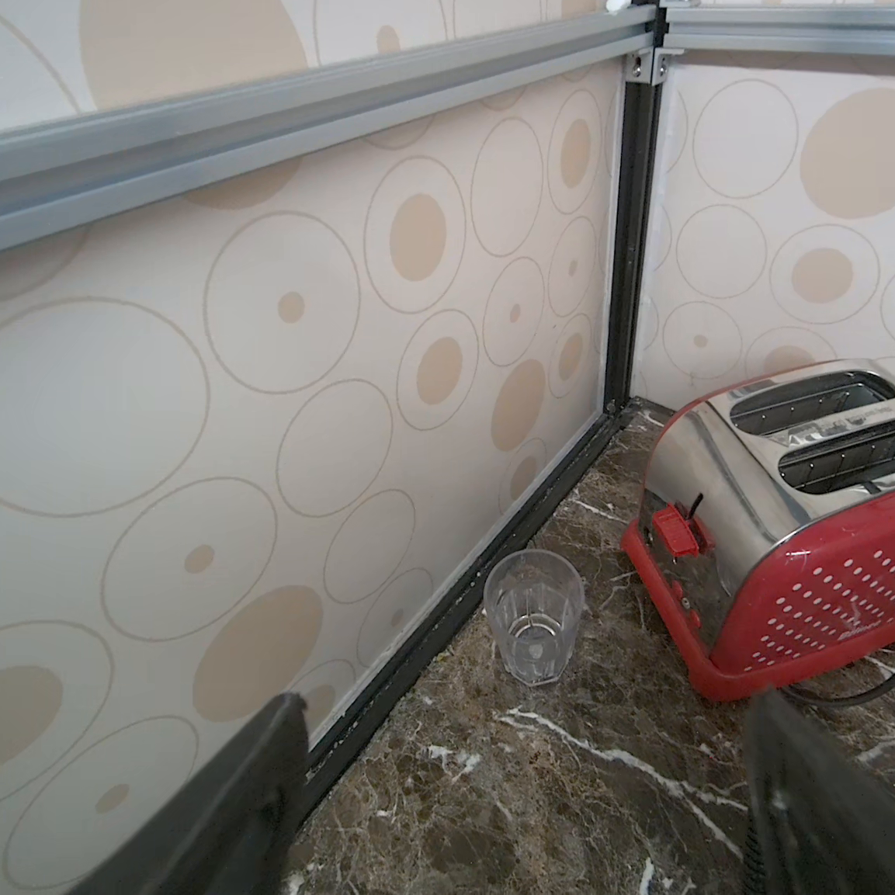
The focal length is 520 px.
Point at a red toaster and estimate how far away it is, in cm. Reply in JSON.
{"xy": [784, 543], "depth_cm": 35.0}
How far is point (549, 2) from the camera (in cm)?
41.6
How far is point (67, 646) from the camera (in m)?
0.282
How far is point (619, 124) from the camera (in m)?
0.570
